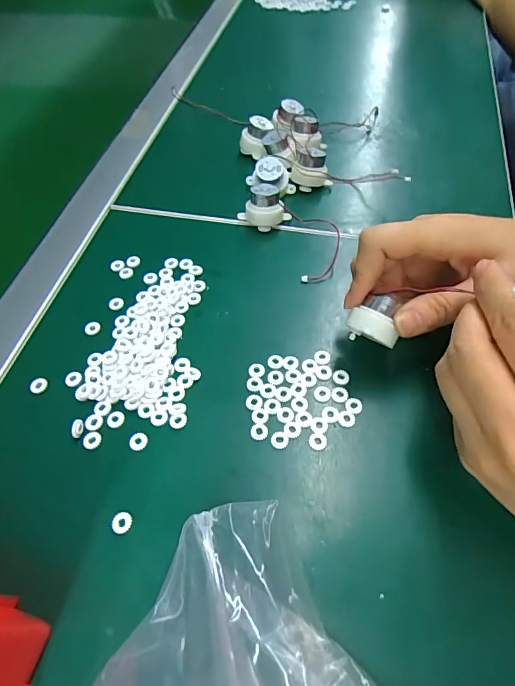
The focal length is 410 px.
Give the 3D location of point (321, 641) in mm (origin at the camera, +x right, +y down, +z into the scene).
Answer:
(28, 131, 180)

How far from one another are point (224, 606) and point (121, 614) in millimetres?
85

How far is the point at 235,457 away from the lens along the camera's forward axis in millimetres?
243

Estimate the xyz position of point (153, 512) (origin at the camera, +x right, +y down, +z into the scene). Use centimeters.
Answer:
(-5.8, 9.5, 22.9)

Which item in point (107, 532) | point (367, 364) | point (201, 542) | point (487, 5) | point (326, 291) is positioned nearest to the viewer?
point (201, 542)

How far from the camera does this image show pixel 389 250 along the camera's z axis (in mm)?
229

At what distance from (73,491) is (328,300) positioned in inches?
8.28

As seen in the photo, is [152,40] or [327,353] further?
[152,40]

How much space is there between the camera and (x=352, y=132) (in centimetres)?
41.7

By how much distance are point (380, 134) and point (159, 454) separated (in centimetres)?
37.3

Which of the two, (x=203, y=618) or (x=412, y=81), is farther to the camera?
(x=412, y=81)

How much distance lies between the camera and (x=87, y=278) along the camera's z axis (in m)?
0.32

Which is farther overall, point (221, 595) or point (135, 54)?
point (135, 54)

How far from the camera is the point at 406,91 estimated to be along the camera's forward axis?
465mm

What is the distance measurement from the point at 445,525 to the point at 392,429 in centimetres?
6.1

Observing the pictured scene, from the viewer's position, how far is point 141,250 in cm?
34.1

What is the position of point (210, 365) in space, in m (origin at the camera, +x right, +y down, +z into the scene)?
(-0.032, 0.015, 0.277)

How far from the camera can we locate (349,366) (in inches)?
10.77

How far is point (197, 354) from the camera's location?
0.28 m

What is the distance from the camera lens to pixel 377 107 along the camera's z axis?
1.426ft

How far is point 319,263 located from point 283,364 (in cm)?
10.0

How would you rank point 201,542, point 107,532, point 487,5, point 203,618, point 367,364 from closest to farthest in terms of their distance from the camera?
point 203,618, point 201,542, point 107,532, point 367,364, point 487,5

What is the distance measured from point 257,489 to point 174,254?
199 mm
